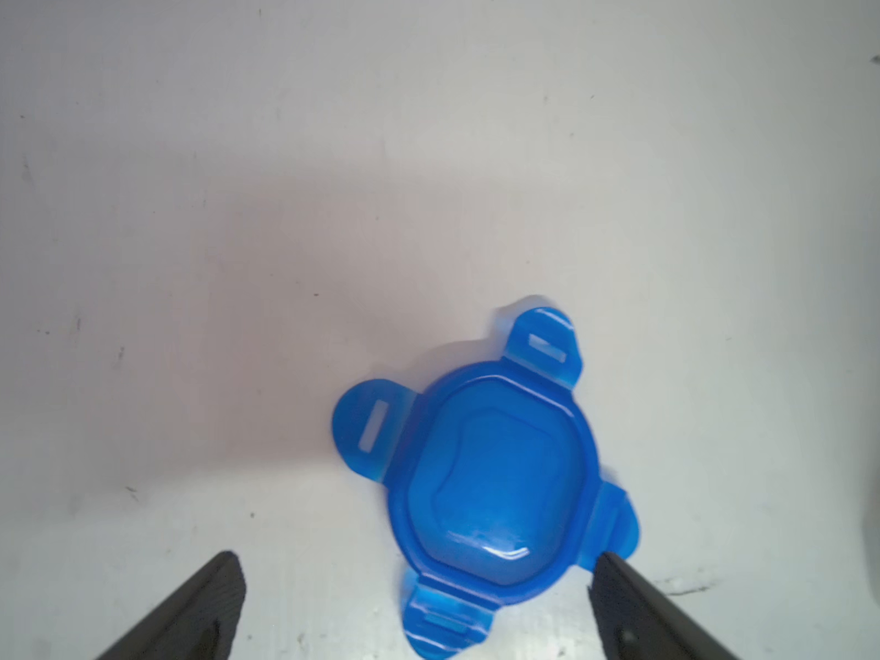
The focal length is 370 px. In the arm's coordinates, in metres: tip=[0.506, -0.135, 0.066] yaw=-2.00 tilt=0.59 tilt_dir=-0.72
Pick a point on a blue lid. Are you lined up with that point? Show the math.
Blue lid: pixel (482, 452)
Going straight down, the gripper lands at: (375, 506)
Gap right in the picture ~ 0.041 m
Gap up in the picture ~ 0.019 m
Picture right, in the arm's axes = (cos(yaw), sin(yaw)) = (cos(-2.00), sin(-2.00)) = (-0.416, -0.909)
Picture up, in the arm's axes = (-sin(yaw), cos(yaw)) = (0.909, -0.416)
Move = gap right * picture right + gap up * picture up = 0.041 * (-0.416, -0.909) + 0.019 * (0.909, -0.416) = (0.000, -0.045) m
New position = tip + move = (0.506, -0.135) + (0.000, -0.045) = (0.506, -0.180) m
Distance to move = sqrt(0.000**2 + (-0.045)**2) = 0.045 m
Lined up (within 0.02 m)? 0.045 >= 0.02, so no
